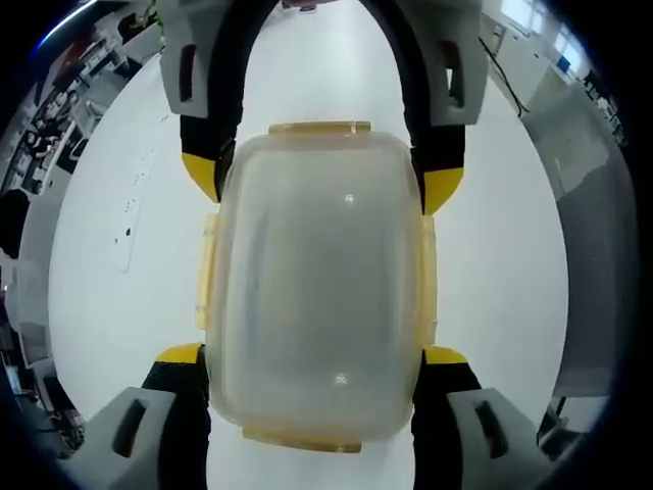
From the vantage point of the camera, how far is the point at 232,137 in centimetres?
8.9

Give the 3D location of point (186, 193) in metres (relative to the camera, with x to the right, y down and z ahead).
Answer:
(-0.156, -0.061, 0.208)

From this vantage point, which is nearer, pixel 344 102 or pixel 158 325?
pixel 158 325

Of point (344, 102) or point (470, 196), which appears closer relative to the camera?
point (470, 196)

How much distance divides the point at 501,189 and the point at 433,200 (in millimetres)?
162

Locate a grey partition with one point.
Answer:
(587, 235)

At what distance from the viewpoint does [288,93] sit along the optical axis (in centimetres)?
22.9

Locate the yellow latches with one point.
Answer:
(207, 271)

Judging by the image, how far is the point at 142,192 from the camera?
225mm

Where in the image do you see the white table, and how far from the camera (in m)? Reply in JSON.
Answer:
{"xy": [500, 296], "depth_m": 0.144}

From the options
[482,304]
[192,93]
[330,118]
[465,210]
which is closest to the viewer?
[192,93]

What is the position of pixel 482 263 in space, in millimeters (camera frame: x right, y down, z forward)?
(144, 16, 154)

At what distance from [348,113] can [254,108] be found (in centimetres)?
12.2

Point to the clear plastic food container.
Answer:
(316,286)

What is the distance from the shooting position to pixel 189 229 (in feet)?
0.64

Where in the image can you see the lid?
[316, 265]

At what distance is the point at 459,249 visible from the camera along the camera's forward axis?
0.16m

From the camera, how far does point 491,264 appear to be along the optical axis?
0.15 metres

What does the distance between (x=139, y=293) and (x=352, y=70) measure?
1.341 feet

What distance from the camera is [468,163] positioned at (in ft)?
0.58

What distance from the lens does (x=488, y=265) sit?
0.501ft

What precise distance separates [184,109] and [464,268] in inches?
8.55

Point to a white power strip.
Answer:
(133, 209)
